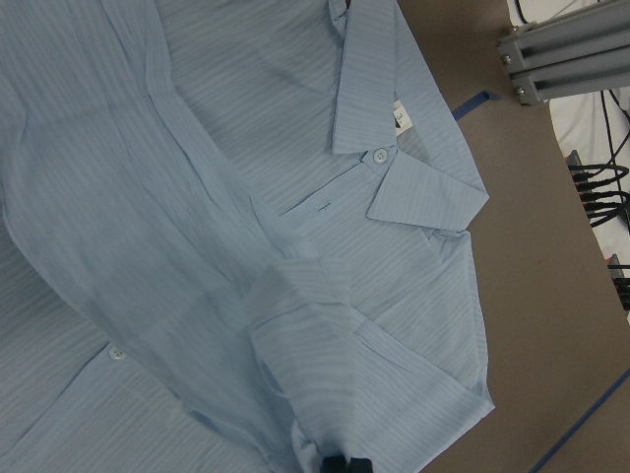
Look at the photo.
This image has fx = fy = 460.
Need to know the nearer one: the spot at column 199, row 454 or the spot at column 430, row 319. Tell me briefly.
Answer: The spot at column 199, row 454 is closer.
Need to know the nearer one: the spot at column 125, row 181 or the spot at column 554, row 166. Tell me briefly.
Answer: The spot at column 125, row 181 is closer.
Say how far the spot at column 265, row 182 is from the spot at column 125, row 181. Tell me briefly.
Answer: I'd say 102 mm.
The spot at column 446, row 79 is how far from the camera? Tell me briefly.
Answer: 406 mm from the camera.
